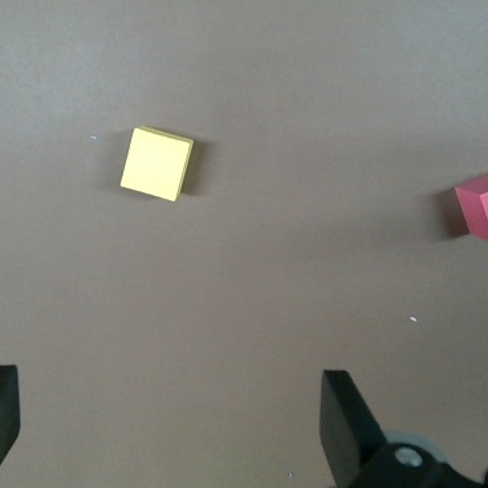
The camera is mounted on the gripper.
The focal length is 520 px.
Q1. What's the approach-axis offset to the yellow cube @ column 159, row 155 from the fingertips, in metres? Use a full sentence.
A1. Along the tool axis, the yellow cube @ column 159, row 155 sits beyond the tool tip by 0.376 metres.

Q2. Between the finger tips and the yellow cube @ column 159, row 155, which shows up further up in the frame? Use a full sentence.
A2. In the frame, the yellow cube @ column 159, row 155 appears further up.

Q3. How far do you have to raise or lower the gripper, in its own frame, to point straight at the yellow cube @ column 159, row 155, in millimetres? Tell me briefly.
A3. You'd move 77 millimetres up.

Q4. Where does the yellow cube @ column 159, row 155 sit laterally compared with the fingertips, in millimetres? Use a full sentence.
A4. The lateral shift required before the jaws line up with the yellow cube @ column 159, row 155 is 35 millimetres left.

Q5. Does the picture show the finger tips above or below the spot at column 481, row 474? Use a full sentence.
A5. In the picture, the finger tips are above the spot at column 481, row 474.

